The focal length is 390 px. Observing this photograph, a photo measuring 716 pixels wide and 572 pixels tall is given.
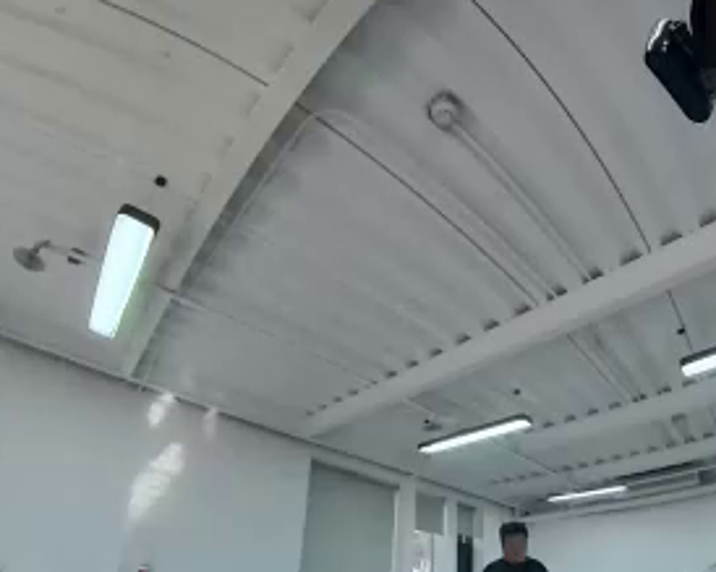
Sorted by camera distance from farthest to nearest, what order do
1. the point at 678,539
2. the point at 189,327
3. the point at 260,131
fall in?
the point at 678,539
the point at 189,327
the point at 260,131

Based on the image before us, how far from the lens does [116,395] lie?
10.325 ft

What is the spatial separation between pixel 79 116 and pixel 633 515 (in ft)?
22.697

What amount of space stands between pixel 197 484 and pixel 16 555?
5.629 ft

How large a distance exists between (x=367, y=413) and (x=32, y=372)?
10.158 ft

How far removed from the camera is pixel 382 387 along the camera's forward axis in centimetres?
337.6

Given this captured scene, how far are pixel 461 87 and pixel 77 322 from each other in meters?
3.210

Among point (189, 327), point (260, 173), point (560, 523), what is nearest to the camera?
point (260, 173)

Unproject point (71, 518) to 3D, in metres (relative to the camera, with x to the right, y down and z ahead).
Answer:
(-2.354, 1.733, 2.302)

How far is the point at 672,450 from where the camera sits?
407.4 cm

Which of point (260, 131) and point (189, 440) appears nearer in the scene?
point (260, 131)

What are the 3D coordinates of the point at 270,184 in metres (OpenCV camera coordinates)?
(-0.422, -0.517, 2.000)

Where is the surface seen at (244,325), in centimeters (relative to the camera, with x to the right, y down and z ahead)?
(-85.3, 27.1, 291.0)

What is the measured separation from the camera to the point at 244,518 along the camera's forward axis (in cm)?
323.9

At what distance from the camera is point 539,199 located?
1973 millimetres

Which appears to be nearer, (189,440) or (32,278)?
(32,278)

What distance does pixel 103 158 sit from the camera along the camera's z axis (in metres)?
1.845

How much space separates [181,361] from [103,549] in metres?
1.825

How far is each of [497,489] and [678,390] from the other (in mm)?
3046

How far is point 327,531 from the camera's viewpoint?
3.863 metres

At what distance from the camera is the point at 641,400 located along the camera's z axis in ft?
11.103

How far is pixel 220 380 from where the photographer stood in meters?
3.586

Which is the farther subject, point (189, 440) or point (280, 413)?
point (280, 413)
